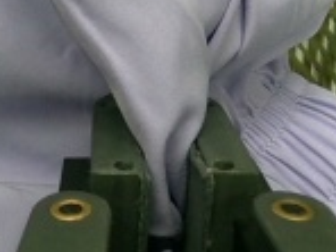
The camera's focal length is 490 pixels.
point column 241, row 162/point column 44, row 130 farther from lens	point column 44, row 130
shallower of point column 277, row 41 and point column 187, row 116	point column 187, row 116
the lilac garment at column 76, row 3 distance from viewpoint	3.4 inches
